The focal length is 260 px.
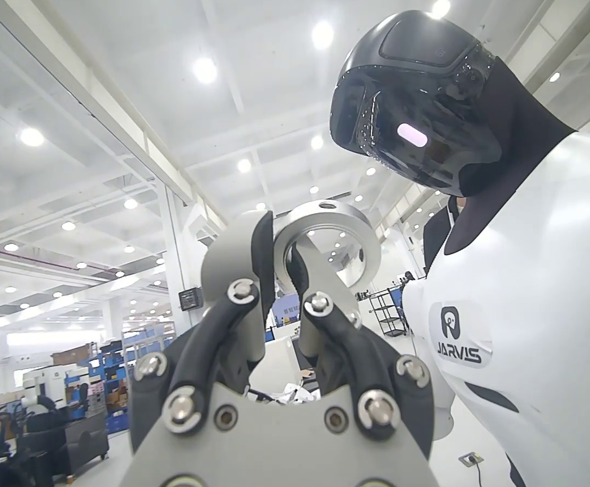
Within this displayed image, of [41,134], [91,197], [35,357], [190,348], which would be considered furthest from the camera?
[35,357]

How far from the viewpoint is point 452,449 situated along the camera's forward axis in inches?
72.83

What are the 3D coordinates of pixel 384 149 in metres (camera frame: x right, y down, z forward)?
(0.120, -0.125, 0.347)

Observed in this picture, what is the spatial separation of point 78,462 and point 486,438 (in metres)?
4.656

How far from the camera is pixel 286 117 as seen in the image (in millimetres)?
5051

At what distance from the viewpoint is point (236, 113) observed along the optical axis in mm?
4650

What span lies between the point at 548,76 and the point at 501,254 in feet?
24.064

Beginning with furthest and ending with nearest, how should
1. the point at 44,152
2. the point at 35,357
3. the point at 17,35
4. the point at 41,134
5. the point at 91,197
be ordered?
the point at 35,357 → the point at 91,197 → the point at 44,152 → the point at 41,134 → the point at 17,35

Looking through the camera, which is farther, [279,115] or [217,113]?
[279,115]

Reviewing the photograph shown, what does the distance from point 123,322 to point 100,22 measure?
266.89 inches

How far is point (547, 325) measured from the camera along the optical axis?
7.20 inches

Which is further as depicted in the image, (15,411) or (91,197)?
(91,197)

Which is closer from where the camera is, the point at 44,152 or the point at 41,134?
the point at 41,134

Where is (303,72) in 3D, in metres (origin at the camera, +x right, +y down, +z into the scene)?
(0.145, -2.937, 4.346)

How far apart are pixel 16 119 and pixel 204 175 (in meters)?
3.272

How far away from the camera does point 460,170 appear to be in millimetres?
311

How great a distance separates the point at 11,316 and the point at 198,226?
5318mm

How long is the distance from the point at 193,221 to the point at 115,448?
4478 millimetres

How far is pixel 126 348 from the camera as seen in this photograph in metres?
5.736

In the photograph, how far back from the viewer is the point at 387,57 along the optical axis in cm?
27.5

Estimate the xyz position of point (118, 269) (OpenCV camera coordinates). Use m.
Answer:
(-5.038, 0.752, 7.056)

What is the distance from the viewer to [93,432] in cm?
343.7

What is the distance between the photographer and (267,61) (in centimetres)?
400.4
